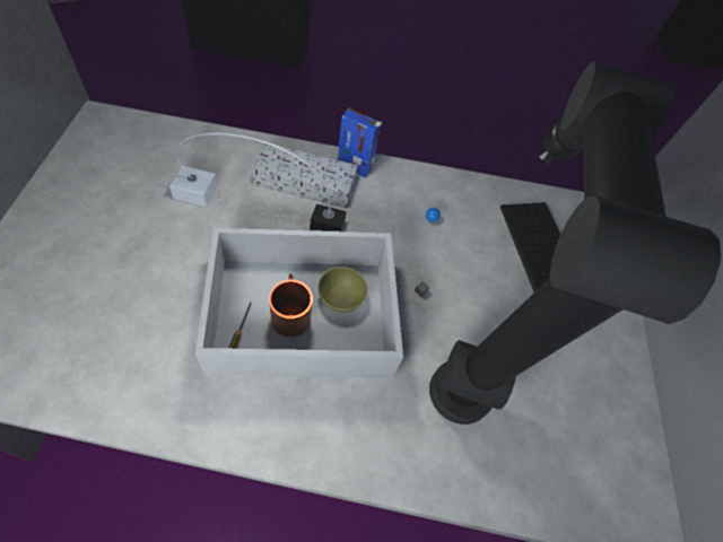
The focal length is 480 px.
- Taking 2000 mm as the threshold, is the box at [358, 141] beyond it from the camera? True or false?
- false
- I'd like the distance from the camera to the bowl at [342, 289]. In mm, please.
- approx. 1128 mm
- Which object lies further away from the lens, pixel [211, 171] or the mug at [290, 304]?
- pixel [211, 171]
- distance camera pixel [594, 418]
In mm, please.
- approx. 1050 mm
